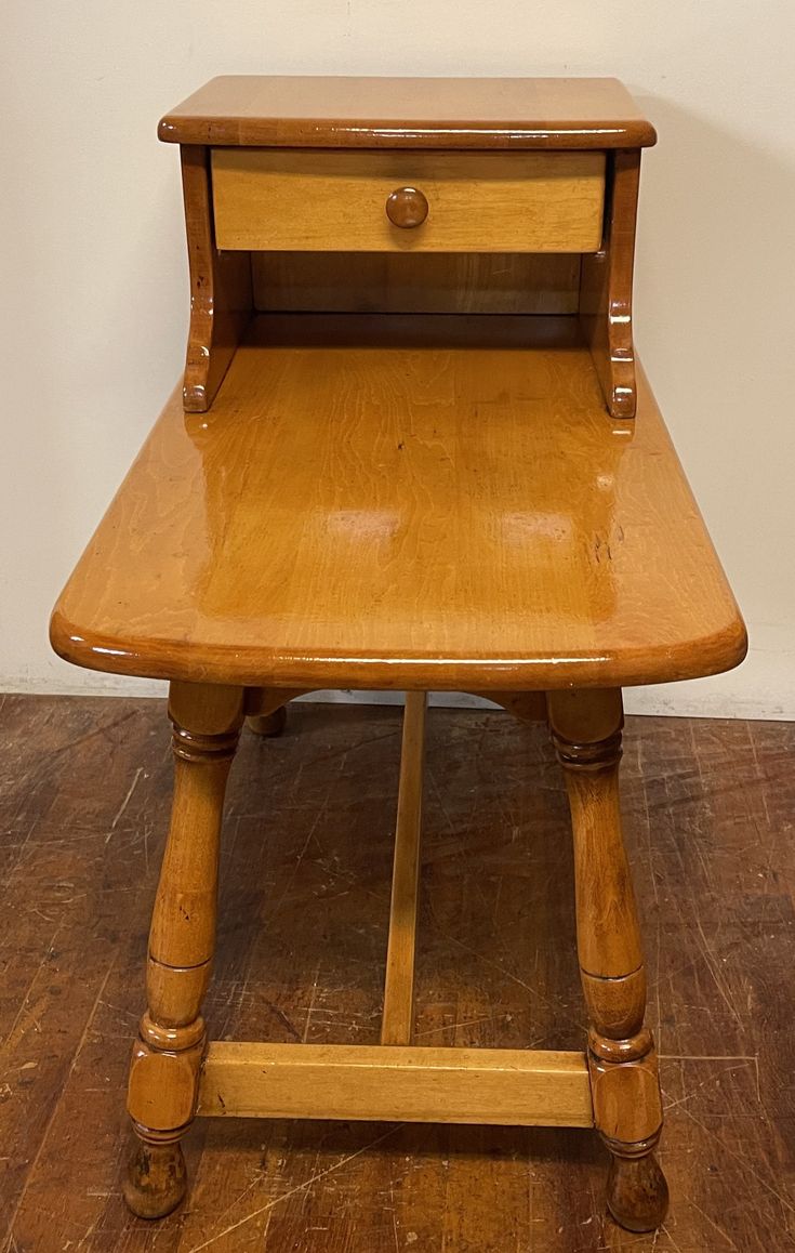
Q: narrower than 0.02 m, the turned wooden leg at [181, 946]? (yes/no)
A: No
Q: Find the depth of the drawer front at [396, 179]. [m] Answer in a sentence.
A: In this image, the depth of the drawer front at [396, 179] is roughly 1.61 m.
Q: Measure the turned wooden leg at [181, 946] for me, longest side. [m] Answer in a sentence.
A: The physical length of the turned wooden leg at [181, 946] comes to roughly 0.41 m.
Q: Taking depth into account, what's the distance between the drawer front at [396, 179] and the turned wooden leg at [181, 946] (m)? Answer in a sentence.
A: The turned wooden leg at [181, 946] lies at a distance from the drawer front at [396, 179] of about 0.63 m.
